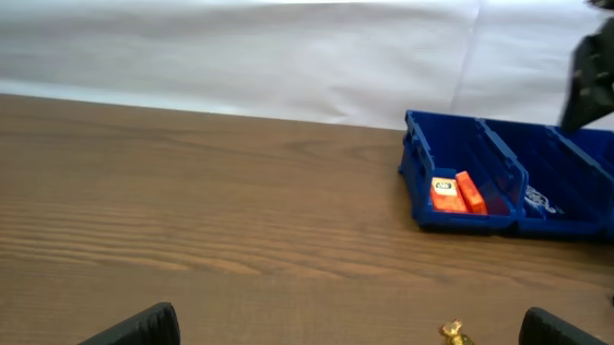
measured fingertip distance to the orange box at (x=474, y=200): 34.7 cm
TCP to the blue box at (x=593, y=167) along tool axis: 30.9 cm
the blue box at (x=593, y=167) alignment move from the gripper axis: right: 27.6 cm, then down: 7.2 cm
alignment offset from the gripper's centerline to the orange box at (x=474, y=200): right: 14.3 cm, then down: 10.9 cm
